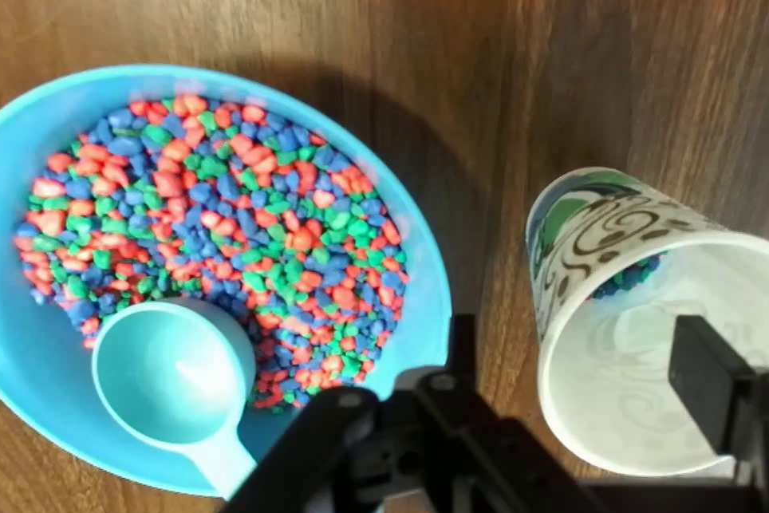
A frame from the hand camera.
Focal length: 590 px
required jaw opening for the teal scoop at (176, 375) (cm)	6.3
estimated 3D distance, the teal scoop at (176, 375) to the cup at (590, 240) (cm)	18.2
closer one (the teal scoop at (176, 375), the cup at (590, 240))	cup
